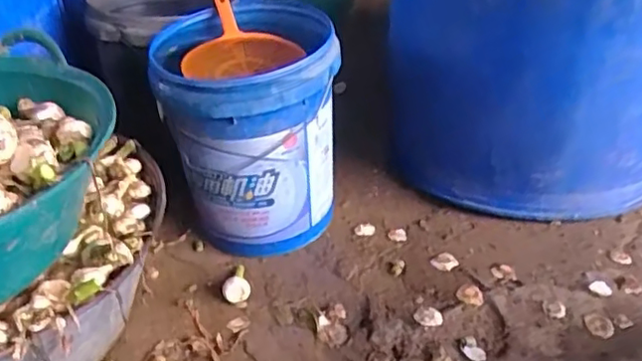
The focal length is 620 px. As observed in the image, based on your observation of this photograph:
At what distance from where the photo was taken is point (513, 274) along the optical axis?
1093 mm

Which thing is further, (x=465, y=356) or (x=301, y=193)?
(x=301, y=193)

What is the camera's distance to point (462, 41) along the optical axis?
3.900 feet

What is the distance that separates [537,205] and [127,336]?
0.79 m

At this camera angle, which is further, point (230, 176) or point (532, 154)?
point (532, 154)

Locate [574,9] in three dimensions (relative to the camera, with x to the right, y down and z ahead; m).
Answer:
(0.396, -0.269, 1.025)

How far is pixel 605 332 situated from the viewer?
1002mm

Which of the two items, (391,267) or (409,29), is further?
(409,29)

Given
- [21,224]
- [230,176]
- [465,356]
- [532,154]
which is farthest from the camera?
[532,154]

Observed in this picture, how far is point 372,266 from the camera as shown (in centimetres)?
112.6

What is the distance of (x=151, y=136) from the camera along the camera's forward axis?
136.8 centimetres

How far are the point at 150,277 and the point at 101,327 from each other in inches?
10.62

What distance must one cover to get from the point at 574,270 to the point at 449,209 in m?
0.27

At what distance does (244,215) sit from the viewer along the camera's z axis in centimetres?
111.1

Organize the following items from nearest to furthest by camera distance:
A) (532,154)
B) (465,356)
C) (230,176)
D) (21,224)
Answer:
(21,224) < (465,356) < (230,176) < (532,154)

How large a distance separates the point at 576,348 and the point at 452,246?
0.27 metres

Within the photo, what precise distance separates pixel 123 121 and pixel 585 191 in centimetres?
95.4

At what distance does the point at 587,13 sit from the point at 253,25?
576 mm

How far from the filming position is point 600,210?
1.25 metres

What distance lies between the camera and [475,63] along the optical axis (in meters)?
1.20

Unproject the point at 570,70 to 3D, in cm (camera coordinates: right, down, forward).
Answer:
(41.3, -18.3, 108.3)

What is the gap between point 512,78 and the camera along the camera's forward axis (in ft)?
3.80

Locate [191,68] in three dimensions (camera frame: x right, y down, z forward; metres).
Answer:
(-0.227, -0.195, 1.063)
